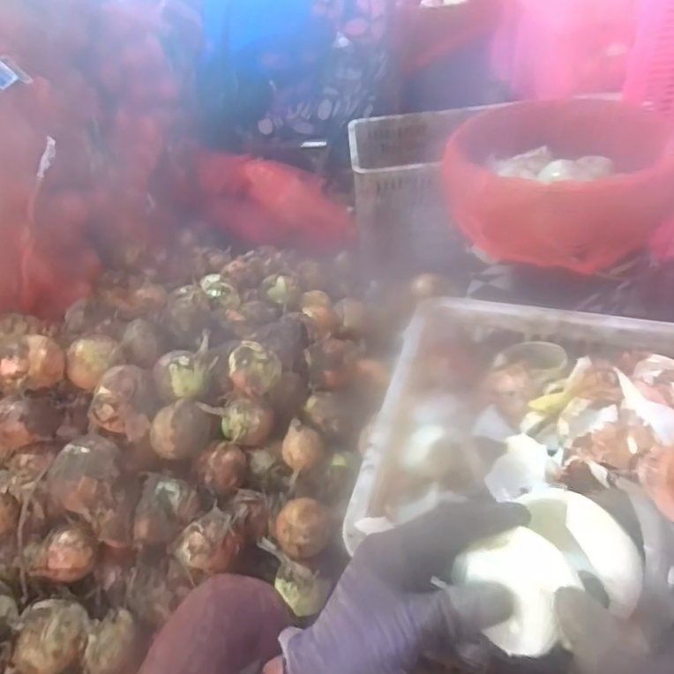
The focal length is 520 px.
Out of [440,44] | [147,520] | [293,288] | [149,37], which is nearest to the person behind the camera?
[147,520]

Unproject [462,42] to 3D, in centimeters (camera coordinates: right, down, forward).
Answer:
(43.7, -102.2, 180.5)

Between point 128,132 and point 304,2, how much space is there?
1.969 ft

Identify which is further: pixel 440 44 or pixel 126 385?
pixel 440 44

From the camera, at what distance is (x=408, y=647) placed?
26.8 cm

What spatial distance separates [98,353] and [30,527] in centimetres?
26.2

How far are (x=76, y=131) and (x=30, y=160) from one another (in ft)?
0.90

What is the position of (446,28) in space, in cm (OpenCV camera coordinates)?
(37.3, -104.7, 176.4)

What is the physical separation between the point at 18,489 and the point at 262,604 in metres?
0.47

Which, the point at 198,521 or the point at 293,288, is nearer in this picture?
the point at 198,521

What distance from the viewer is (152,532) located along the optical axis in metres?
0.68

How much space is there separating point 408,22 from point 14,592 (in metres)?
1.84

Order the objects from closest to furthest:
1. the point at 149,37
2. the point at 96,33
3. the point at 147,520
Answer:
the point at 147,520 < the point at 96,33 < the point at 149,37

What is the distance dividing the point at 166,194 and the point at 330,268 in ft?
1.79

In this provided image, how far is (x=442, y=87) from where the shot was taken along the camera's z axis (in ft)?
6.22

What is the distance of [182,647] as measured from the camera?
37.3cm

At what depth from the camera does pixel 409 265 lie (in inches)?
53.61

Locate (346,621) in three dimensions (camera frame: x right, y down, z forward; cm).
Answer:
(0.5, 15.6, 28.6)

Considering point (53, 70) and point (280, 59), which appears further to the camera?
point (280, 59)

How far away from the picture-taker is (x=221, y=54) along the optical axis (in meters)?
1.51

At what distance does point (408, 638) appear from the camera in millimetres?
269

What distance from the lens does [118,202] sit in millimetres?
1342

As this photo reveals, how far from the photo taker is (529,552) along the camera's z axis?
285mm
